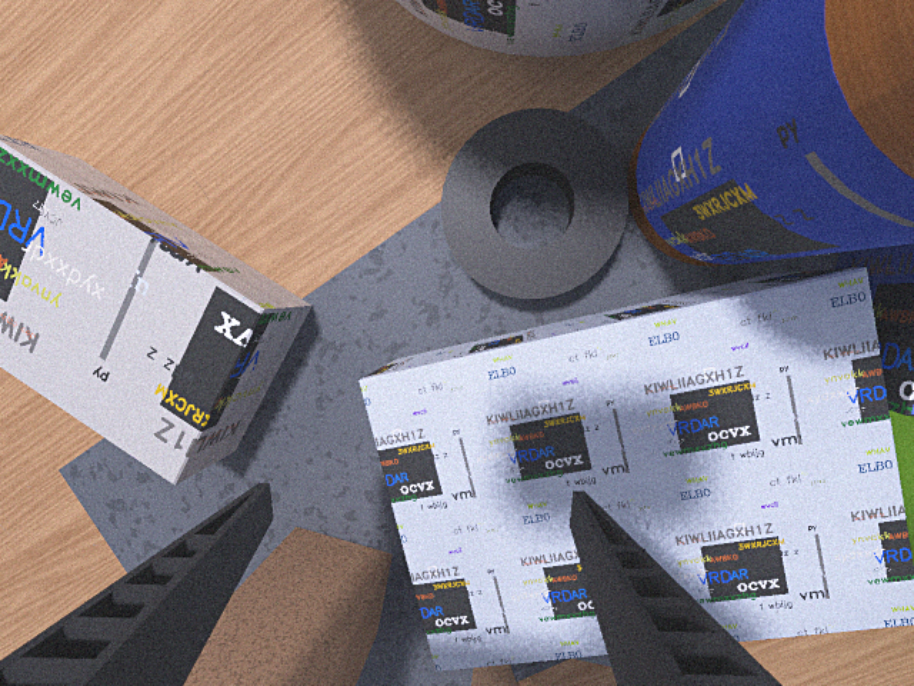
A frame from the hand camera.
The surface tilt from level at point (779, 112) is 90°.
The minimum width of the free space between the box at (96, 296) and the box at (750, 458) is 5 centimetres.
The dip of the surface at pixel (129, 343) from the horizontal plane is 0°.
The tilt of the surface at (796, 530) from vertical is 90°.
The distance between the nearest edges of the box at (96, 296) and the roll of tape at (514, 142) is 7 centimetres.
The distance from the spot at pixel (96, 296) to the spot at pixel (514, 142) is 17 centimetres.
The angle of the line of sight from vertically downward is 11°.
